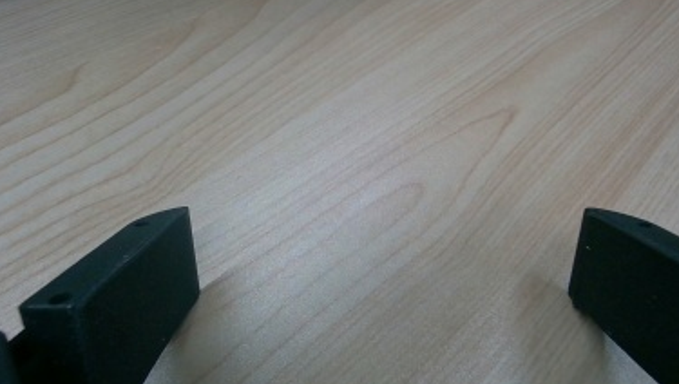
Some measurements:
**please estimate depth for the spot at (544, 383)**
9 cm

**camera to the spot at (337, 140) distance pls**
14 cm

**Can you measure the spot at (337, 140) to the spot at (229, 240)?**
5 cm

